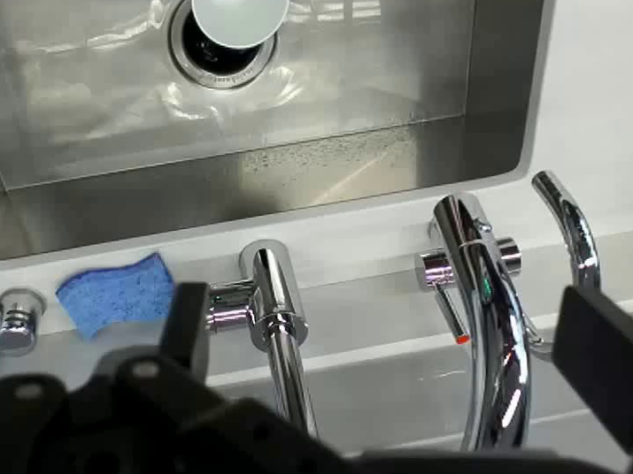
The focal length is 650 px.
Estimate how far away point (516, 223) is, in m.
0.717
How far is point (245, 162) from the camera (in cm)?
77.3
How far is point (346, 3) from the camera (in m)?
0.703
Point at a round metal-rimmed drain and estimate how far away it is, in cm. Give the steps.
Location: (220, 67)
Endpoints: (168, 30), (263, 70)
Size in the image = sqrt((263 - 168)**2 + (70 - 30)**2) = 103 px
Real size ~ 11.3 cm
Distance from the camera = focal length * real size / size in the image = 650 * 11.3 / 103 = 71.3 cm
